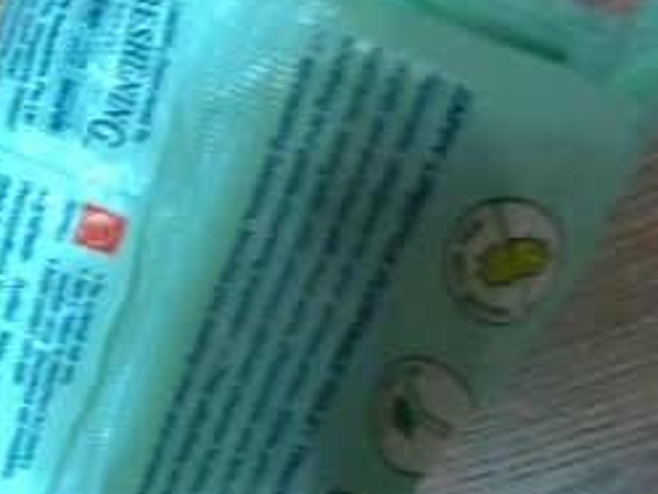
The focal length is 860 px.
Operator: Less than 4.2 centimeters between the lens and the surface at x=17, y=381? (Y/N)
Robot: N
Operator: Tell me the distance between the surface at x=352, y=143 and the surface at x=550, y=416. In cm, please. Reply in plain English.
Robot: They're about 13 centimeters apart.
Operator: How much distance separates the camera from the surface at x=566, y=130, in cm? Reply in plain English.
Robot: Estimated at 9 centimeters.
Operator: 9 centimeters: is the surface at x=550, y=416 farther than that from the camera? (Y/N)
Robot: Y
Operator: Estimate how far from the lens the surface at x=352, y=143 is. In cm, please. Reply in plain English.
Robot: Its depth is about 9 centimeters.
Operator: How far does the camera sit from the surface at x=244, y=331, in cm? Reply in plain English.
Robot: Estimated at 10 centimeters.
